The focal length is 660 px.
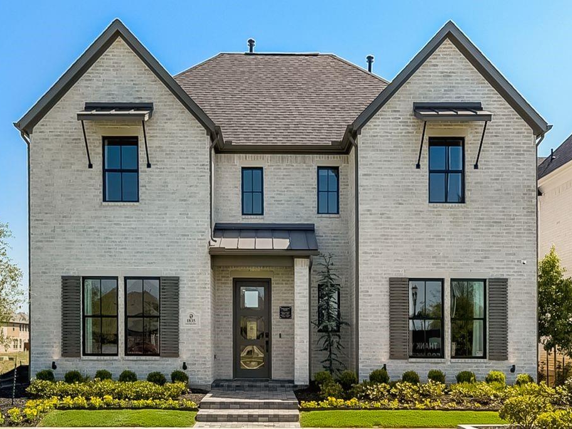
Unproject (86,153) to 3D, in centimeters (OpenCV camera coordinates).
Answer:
(-511, -155, 1671)

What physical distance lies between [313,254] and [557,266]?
735 centimetres

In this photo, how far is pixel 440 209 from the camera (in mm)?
16821

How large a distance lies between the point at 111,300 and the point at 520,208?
10660mm

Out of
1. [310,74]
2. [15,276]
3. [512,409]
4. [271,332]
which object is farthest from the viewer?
[310,74]

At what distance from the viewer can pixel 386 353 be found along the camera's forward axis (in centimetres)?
1651

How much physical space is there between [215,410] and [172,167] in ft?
20.2

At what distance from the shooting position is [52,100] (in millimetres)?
16706

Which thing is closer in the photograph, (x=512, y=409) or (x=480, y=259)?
(x=512, y=409)

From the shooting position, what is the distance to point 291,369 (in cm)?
1787

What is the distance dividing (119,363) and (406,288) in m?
7.46

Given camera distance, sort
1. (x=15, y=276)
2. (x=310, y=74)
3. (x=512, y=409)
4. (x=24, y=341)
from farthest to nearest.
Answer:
(x=24, y=341), (x=310, y=74), (x=15, y=276), (x=512, y=409)

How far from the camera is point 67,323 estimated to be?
1637 cm

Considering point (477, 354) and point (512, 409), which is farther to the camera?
point (477, 354)

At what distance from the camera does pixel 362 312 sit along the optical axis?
54.3ft

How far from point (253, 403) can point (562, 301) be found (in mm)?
9457

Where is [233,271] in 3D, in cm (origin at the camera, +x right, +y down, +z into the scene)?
(-146, 158, 1805)

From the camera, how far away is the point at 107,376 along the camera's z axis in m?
16.1

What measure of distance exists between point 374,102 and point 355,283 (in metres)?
4.64

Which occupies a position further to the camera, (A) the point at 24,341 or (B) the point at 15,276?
(A) the point at 24,341

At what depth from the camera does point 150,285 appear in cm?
1667

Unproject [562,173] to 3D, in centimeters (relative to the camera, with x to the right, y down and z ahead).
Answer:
(931, -138, 2231)

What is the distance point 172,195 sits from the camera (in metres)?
16.7
